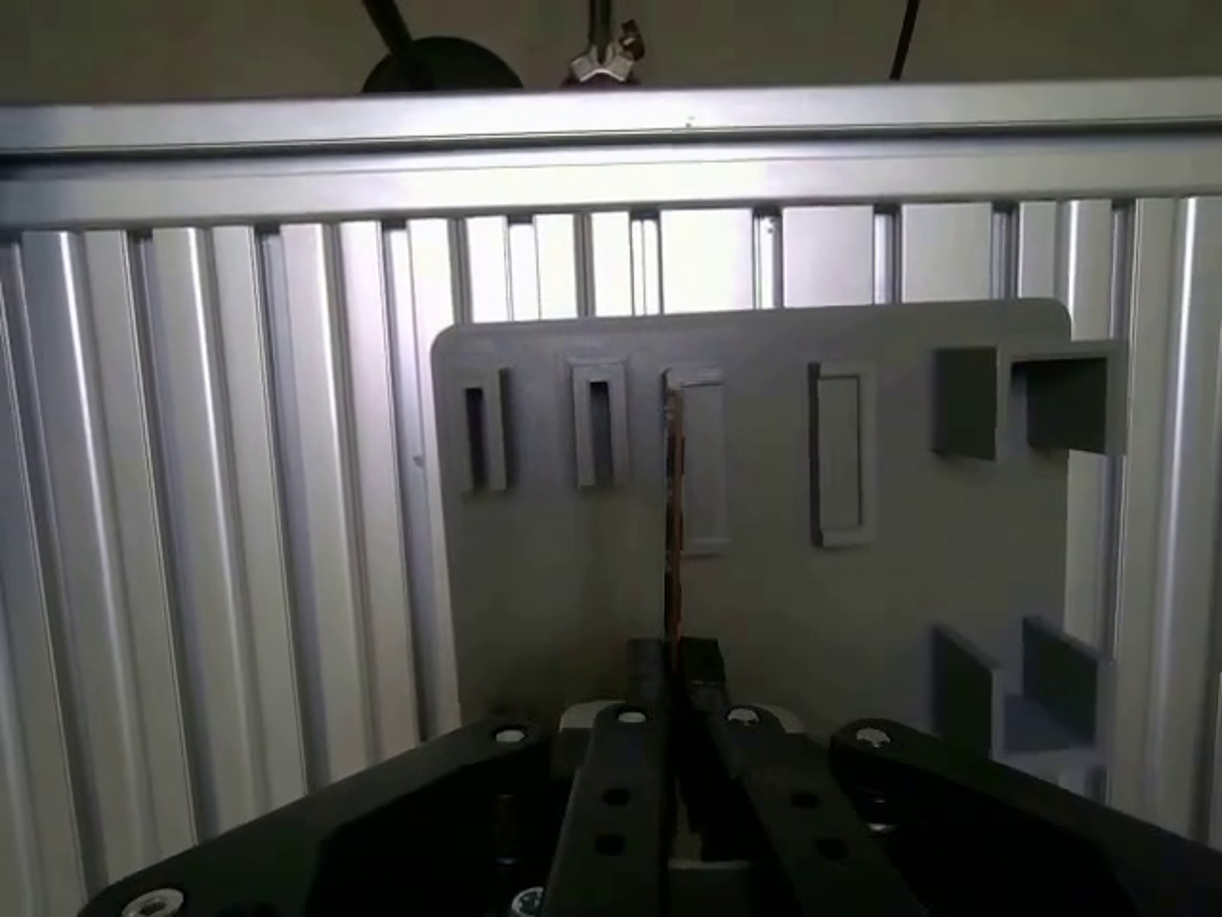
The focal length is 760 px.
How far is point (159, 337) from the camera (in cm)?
24.0
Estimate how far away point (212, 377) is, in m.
0.241
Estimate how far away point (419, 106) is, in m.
0.232
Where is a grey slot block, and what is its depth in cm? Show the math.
Location: (842, 386)
Endpoints: (842, 363), (842, 545)
Size in pixels = 545 - 363 = 182 px
Actual size ≈ 5.7 cm
Depth = focal length * actual size / size in pixels = 760 * 5.7 / 182 = 23.8 cm
